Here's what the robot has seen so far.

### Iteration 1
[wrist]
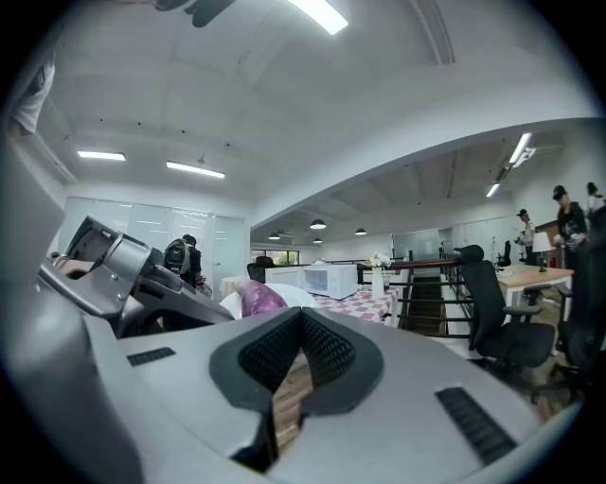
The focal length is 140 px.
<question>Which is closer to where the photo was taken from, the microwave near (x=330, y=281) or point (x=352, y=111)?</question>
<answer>I'd say the microwave near (x=330, y=281).</answer>
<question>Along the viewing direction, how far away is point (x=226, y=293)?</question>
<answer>2.08 m, roughly.</answer>
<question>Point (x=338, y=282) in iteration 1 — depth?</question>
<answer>Depth: 1.02 m.</answer>
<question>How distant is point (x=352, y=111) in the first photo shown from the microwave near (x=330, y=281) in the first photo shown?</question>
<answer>It's about 2.54 m.</answer>

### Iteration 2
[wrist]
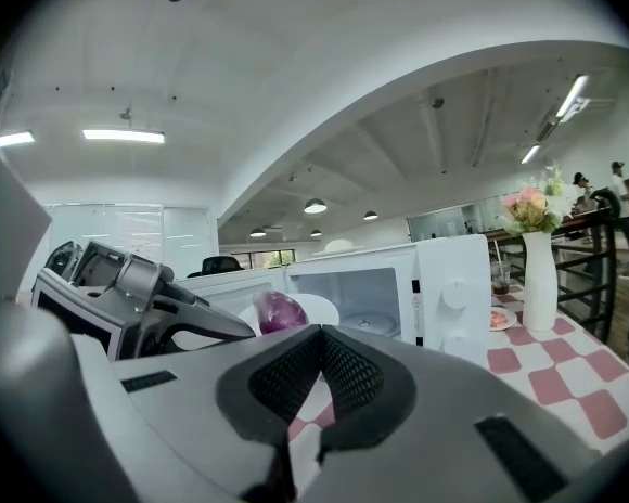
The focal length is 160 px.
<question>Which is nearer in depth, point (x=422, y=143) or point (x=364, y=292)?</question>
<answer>Point (x=364, y=292) is closer to the camera.</answer>
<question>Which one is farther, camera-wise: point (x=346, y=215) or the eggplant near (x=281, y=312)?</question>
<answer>Point (x=346, y=215) is the more distant one.</answer>
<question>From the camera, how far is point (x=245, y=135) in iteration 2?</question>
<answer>Somewhere near 2.26 m.</answer>
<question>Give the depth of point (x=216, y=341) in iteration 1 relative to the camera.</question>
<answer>0.06 m from the camera.</answer>
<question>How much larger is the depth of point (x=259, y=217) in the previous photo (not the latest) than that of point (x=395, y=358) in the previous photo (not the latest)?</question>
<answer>Roughly 3.93 m farther from the camera.</answer>
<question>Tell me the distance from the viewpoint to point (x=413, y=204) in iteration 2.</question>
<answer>Roughly 4.58 m.</answer>
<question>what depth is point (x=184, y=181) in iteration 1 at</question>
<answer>That's 3.13 m.</answer>
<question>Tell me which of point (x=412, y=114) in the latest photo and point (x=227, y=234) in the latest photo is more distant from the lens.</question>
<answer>Point (x=227, y=234) in the latest photo lies farther out.</answer>
